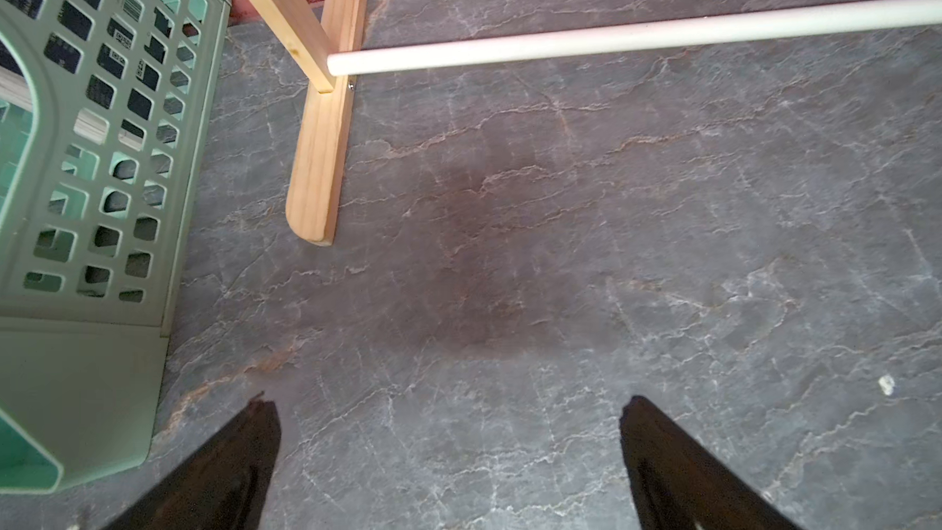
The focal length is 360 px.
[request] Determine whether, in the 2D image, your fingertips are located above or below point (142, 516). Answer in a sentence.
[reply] The fingertips appear above point (142, 516) in the 2D image.
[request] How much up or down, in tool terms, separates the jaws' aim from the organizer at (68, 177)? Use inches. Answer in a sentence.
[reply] In the end effector frame, the vertical misalignment between the approach axis and the organizer at (68, 177) is 0.9 in up.
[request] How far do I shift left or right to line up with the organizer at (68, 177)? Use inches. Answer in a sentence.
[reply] The sideways correction needed to align the end effector with the organizer at (68, 177) is 7.5 in left.
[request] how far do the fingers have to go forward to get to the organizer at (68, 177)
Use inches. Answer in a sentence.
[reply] Ignoring sideways offset, the organizer at (68, 177) is ahead of the fingertips along the approach axis by 4.1 in.
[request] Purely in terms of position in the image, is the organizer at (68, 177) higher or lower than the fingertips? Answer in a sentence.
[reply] The organizer at (68, 177) is higher in the image.
